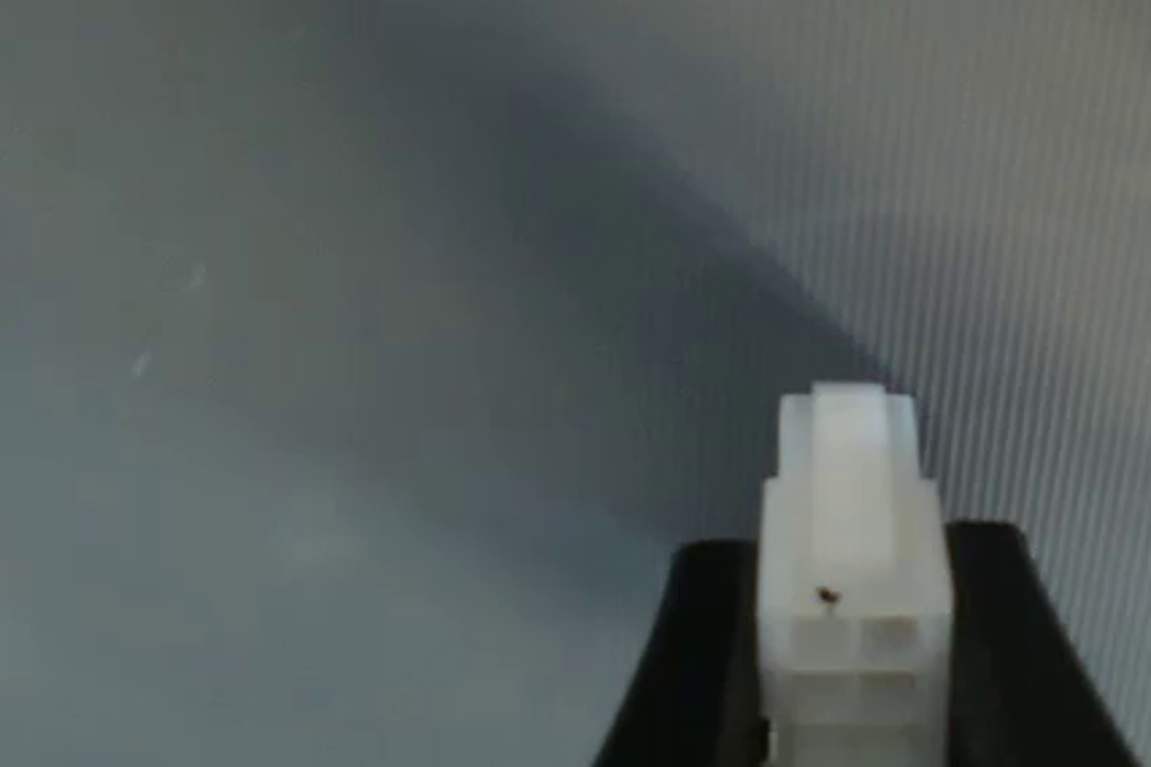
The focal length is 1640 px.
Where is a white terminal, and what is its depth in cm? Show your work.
Pixel: (855, 592)
Edges: (757, 622), (949, 622)
Apparent size = 949 - 757 = 192 px
Real size ≈ 1.1 cm
Depth = focal length · real size / apparent size = 1640 · 1.1 / 192 = 9.4 cm
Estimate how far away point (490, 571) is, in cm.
12.8
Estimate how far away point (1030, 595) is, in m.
0.101
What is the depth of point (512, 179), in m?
0.114
